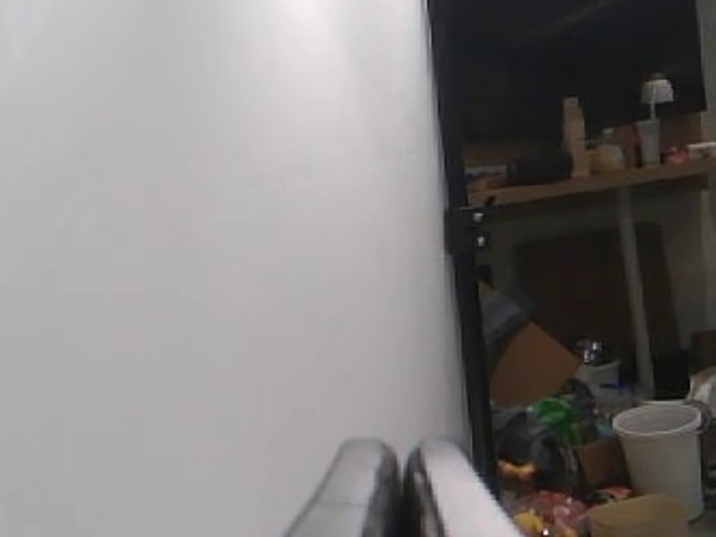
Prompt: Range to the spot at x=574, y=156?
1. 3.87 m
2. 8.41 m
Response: 1

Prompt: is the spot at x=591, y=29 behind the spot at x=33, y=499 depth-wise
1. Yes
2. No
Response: 1

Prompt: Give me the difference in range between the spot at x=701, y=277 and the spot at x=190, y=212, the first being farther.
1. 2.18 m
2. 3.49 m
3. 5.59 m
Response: 2

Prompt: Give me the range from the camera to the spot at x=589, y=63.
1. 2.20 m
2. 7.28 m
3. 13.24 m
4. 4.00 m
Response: 4

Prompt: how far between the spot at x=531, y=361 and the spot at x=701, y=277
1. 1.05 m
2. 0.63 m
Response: 1

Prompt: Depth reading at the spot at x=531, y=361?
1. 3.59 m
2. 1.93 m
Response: 1

